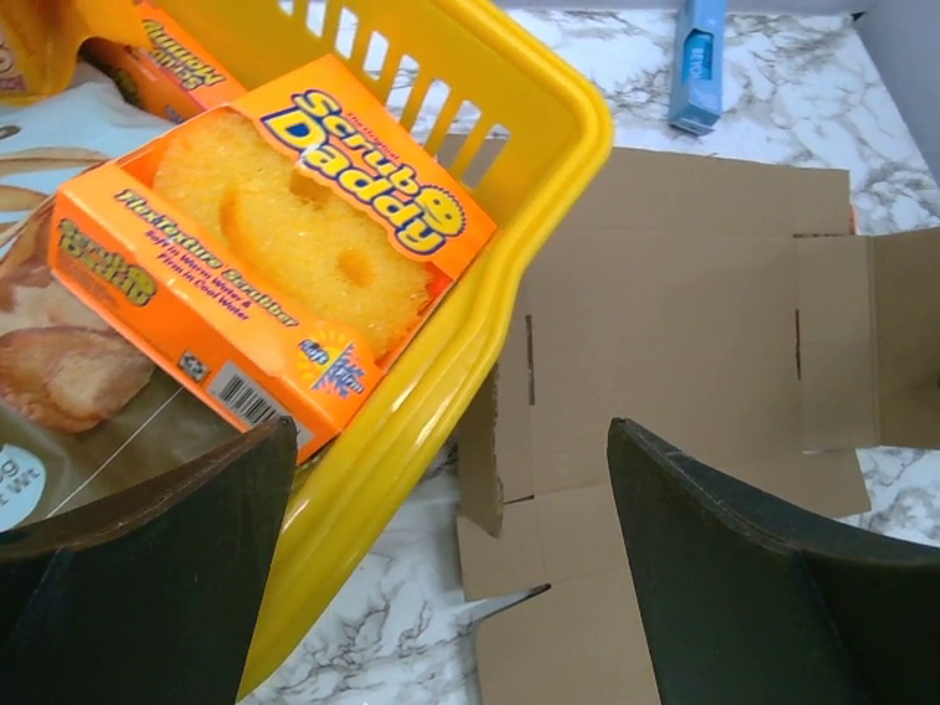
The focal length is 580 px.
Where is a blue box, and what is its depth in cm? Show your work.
Location: (699, 25)
Opposite edges: (675, 66), (722, 67)
Span in pixels = √((722 − 675)² + (67 − 66)²) = 47 px
True span ≈ 4.5 cm
Distance = focal length × true span / span in pixels = 580 × 4.5 / 47 = 55.5 cm
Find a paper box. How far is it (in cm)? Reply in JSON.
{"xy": [667, 297], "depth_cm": 42.9}
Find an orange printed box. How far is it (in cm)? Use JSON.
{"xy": [272, 248], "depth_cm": 18.8}
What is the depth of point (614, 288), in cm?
40.9
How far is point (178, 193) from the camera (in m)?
0.176
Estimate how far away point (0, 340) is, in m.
0.171
